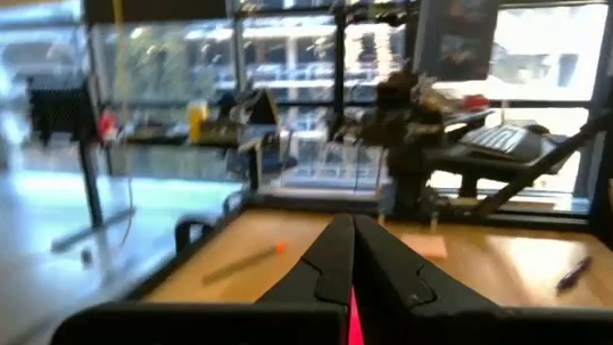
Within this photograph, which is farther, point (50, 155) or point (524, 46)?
point (50, 155)

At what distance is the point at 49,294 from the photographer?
197.5 cm

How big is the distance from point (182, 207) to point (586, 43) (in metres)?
3.590

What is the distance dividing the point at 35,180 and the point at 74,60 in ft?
4.360

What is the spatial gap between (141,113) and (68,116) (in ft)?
4.230

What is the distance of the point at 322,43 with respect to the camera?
10.557 feet

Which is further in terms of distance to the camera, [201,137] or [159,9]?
[159,9]

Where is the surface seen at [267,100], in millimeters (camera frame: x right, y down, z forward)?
(-284, -529, 2729)

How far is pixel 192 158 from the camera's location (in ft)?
11.857

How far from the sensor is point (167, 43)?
3.468 m

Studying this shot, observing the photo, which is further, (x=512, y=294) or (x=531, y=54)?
(x=531, y=54)

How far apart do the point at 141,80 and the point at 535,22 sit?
3.527 meters

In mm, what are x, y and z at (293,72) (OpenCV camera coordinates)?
(-111, -903, 3320)

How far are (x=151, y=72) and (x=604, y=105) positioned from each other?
3.627 metres

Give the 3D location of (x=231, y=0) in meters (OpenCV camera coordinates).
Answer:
(-0.674, -1.545, 3.308)

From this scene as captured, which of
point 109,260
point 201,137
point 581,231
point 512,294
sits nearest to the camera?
point 512,294

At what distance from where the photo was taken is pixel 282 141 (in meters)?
2.593

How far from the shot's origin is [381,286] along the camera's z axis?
72 mm

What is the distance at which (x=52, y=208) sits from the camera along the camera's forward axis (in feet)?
10.398

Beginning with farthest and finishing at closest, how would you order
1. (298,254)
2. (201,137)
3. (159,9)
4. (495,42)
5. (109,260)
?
1. (159,9)
2. (109,260)
3. (201,137)
4. (495,42)
5. (298,254)

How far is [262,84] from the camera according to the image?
3.400 meters

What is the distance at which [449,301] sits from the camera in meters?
0.058

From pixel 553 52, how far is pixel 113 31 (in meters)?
3.914
